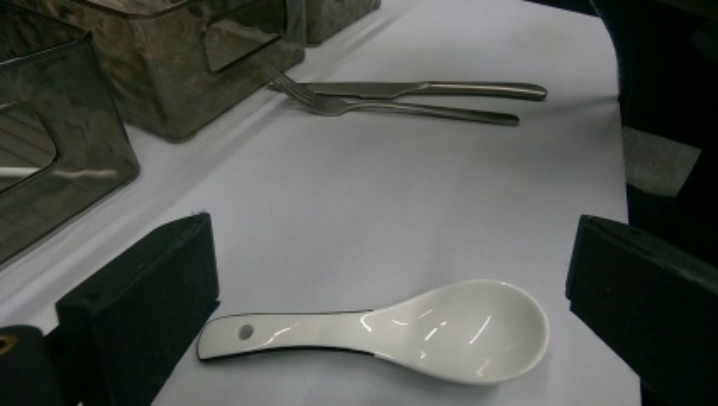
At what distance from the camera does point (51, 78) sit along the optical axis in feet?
0.489

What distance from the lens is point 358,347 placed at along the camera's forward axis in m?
0.136

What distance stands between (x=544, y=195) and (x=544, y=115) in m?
0.098

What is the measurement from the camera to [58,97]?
0.504ft

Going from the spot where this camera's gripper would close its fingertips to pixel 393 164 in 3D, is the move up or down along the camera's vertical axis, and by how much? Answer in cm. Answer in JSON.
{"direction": "up", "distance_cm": 3.0}

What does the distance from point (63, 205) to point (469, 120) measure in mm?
252

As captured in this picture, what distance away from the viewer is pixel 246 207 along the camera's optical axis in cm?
19.7

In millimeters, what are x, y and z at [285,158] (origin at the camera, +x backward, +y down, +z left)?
(-227, -27, 44)

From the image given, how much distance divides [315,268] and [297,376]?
5.0cm

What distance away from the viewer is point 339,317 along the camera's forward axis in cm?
14.4

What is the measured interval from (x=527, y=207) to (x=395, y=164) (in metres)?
0.082

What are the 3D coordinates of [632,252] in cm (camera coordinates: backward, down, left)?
(-6.7, 0.9, -5.1)

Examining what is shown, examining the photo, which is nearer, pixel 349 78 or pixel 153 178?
pixel 153 178

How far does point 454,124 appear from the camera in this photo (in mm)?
269

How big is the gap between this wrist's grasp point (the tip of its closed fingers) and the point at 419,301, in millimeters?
55

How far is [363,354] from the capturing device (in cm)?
14.7

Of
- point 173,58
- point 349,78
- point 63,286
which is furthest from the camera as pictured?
point 349,78

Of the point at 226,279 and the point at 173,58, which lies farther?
the point at 173,58

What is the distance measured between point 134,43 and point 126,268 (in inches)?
6.53

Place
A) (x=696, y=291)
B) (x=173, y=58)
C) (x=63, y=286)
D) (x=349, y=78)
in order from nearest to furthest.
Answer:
(x=696, y=291) < (x=63, y=286) < (x=173, y=58) < (x=349, y=78)

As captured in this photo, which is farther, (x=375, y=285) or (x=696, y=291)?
(x=375, y=285)

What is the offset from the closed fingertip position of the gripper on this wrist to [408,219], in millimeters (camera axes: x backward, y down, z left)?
(-88, 3, -17)

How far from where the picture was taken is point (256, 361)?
0.465 feet

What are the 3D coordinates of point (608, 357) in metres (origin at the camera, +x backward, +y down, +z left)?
(-0.155, 0.066, -0.107)

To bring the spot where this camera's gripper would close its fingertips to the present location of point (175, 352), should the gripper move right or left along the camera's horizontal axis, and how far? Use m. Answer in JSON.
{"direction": "left", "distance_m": 0.048}

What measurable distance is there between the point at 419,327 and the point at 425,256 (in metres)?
0.046

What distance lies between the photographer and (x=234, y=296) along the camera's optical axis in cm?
16.0
